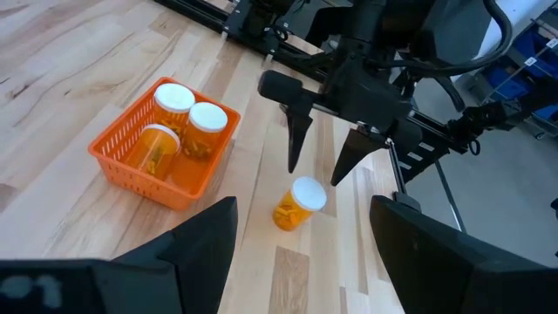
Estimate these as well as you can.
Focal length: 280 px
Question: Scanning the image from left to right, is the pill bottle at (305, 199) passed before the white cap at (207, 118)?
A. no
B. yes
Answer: A

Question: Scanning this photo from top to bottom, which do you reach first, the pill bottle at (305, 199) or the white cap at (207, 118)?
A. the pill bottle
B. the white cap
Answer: B

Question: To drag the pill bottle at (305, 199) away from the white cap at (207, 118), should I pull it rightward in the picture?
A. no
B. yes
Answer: B

